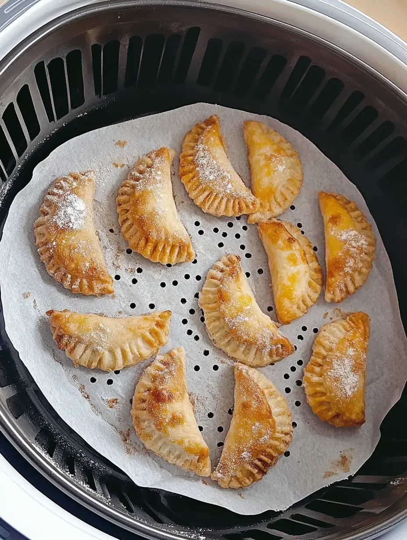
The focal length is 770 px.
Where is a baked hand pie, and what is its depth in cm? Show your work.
Location: (169, 414)
Opposite edges: (153, 360), (186, 470)
Apparent size = √((186 − 153)² + (470 − 360)²) = 115 px
Physical size ≈ 7.9 cm
Depth = focal length × physical size ÷ apparent size = 770 × 7.9 ÷ 115 = 52.9 cm
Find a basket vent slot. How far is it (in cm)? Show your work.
Location: (58, 87)
Opposite edges: (55, 58), (62, 117)
Apparent size = √((62 − 55)² + (117 − 58)²) = 59 px
Physical size ≈ 4.3 cm
Depth = focal length × physical size ÷ apparent size = 770 × 4.3 ÷ 59 = 56.1 cm
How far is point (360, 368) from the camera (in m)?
0.560
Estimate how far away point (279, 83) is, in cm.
58.2
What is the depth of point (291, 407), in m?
0.560
